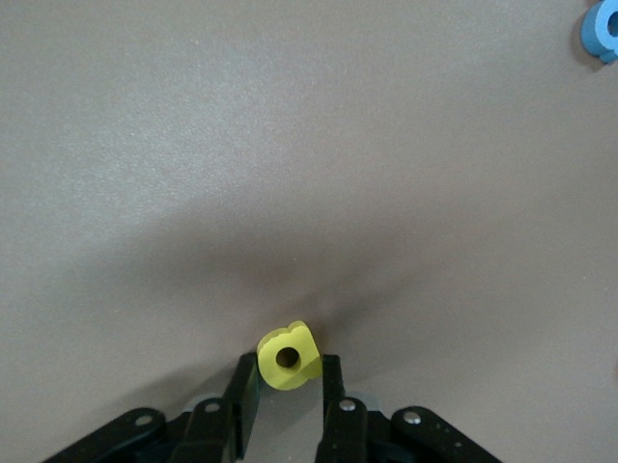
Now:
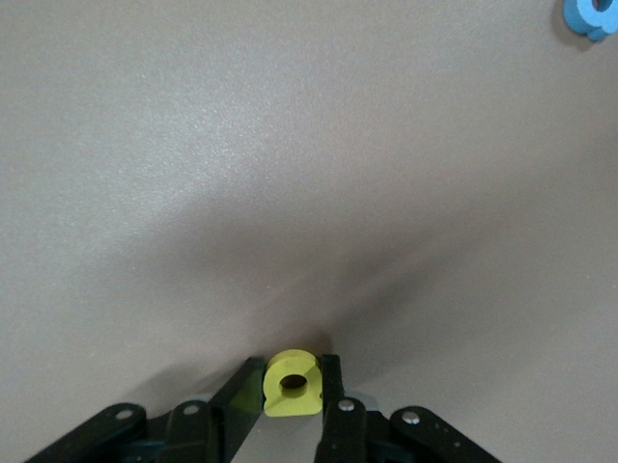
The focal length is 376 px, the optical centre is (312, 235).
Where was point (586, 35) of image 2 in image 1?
[599, 56]
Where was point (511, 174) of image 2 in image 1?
[518, 181]
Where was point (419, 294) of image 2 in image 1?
[422, 290]
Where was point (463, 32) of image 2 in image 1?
[487, 38]
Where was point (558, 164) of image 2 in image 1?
[562, 177]
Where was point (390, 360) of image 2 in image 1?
[387, 353]
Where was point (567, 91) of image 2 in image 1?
[576, 107]
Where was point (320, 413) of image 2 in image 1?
[313, 401]
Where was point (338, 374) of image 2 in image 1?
on the gripper
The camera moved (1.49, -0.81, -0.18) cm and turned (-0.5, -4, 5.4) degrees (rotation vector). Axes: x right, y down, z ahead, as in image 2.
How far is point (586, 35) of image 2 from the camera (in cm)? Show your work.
Same point in image 1: (599, 56)
Lens distortion: small
Corrected for the turn = (599, 56) rotated by (0.5, 4, -5.4) degrees = (624, 12)
Shift in x = 624 - 586 = 38 px
Pixels from centre = 624 - 312 = 312 px
Depth = (focal length * move right - pixels from centre * move ahead) / shift = (376 * 1.49 - 312 * (-0.18)) / 38 = (560.24 - (-56.16)) / 38 = 616.4 / 38 = 16.2 cm
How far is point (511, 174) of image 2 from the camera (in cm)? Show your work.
Same point in image 1: (518, 181)
Lens distortion: small
Corrected for the turn = (518, 181) rotated by (0.5, 4, -5.4) degrees = (547, 154)
Shift in x = 547 - 511 = 36 px
Pixels from centre = 547 - 312 = 235 px
Depth = (focal length * move right - pixels from centre * move ahead) / shift = (376 * 1.49 - 235 * (-0.18)) / 36 = (560.24 - (-42.3)) / 36 = 602.54 / 36 = 16.7 cm
